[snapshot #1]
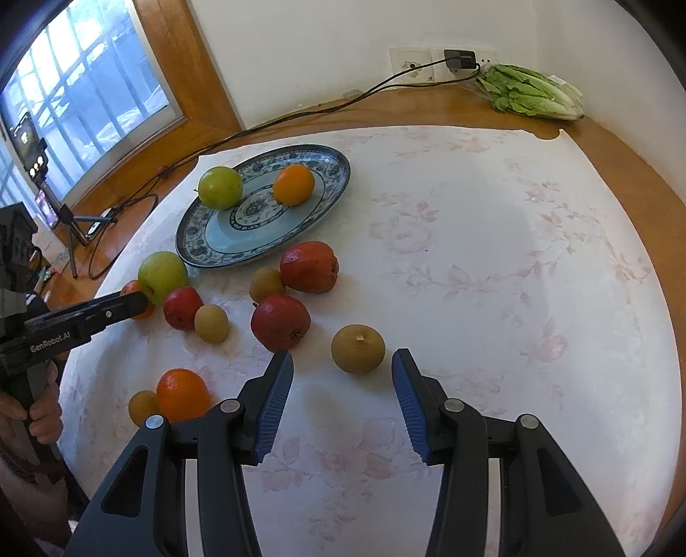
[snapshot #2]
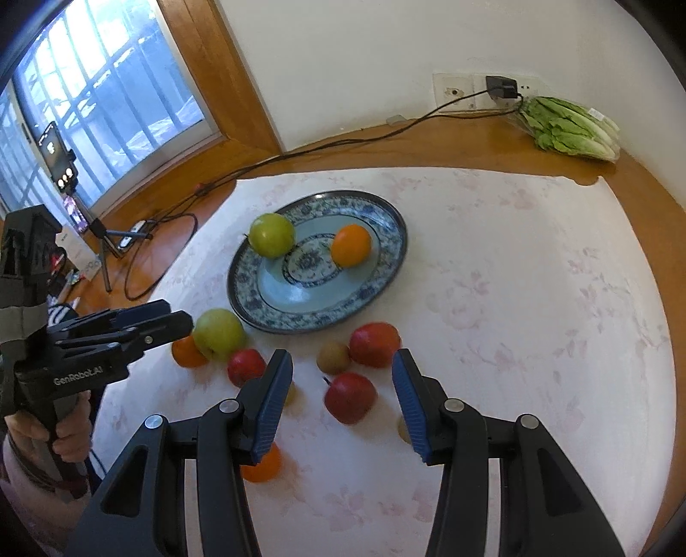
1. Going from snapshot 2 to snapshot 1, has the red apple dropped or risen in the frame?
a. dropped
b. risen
b.
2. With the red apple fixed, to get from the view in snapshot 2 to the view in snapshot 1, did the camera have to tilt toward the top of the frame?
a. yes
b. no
b.
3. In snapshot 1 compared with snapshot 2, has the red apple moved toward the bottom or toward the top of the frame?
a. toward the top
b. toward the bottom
a.
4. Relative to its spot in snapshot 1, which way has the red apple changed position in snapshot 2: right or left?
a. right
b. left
a.
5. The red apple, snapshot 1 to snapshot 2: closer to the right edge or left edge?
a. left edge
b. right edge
b.
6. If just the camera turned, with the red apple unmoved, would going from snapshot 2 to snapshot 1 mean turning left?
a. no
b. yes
a.
